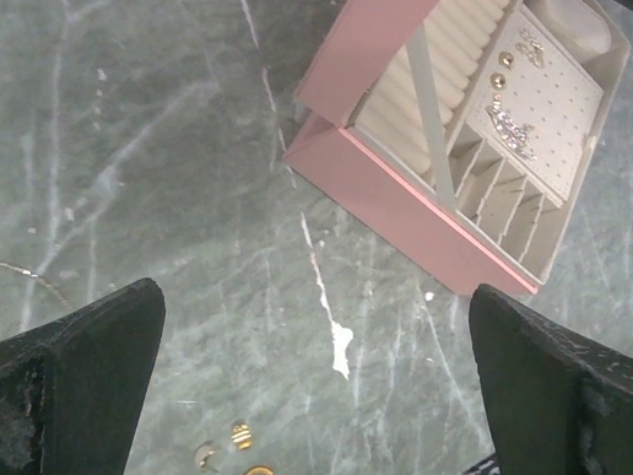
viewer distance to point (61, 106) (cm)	29.5
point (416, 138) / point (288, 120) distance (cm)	9.0
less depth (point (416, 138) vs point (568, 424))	point (568, 424)
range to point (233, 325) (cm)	32.6
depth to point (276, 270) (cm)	34.2
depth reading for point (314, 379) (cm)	34.7
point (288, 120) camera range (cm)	35.6
